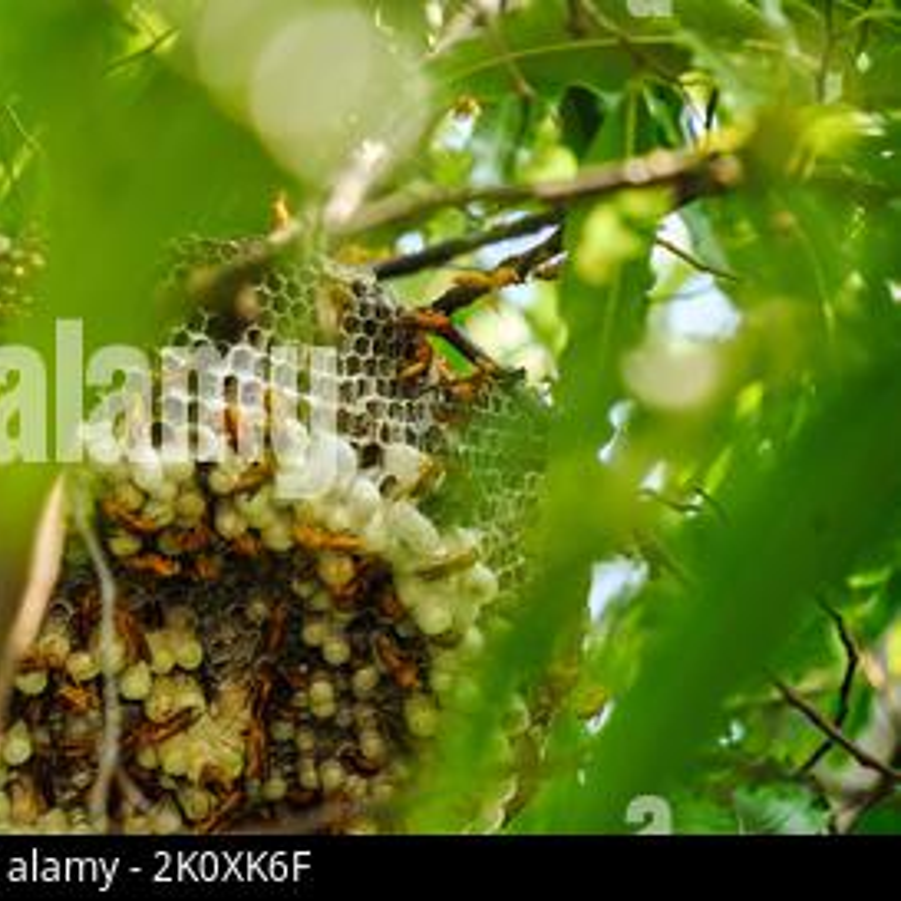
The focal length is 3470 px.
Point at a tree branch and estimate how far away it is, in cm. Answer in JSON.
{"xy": [562, 189], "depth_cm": 92.0}
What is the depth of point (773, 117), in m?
0.937
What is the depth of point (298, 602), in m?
1.136
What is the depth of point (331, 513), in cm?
109.9
